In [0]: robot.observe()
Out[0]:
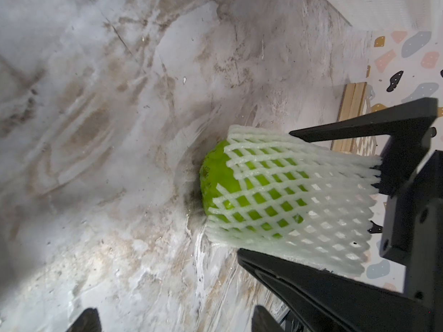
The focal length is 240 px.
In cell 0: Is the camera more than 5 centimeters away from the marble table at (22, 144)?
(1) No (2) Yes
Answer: 2
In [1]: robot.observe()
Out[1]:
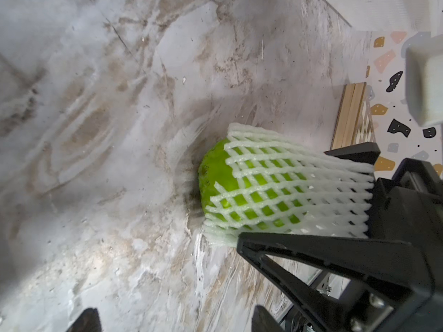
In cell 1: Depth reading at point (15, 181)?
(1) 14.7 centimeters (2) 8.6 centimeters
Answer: 2
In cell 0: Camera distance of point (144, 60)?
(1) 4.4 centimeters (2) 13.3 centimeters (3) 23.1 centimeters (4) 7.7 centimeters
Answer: 2
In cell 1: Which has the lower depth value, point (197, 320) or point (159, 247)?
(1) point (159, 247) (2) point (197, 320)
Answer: 1
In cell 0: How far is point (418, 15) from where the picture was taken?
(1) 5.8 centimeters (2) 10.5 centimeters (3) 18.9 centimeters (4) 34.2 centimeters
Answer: 4
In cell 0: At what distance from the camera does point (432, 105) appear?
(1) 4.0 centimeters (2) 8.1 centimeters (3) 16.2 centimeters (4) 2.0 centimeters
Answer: 3
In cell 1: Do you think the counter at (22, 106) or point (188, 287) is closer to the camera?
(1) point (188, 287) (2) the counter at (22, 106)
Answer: 2
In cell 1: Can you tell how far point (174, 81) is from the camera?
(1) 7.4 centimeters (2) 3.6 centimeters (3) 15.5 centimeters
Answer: 3
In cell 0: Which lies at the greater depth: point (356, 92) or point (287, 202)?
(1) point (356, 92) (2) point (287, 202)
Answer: 1
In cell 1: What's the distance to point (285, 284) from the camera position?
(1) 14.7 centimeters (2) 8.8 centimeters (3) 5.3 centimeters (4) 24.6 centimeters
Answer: 1
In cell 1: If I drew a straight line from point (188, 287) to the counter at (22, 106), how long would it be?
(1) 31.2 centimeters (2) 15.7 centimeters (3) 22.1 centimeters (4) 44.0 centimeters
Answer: 2
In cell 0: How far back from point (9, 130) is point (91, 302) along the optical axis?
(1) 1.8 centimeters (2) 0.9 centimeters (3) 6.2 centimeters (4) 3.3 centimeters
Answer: 4
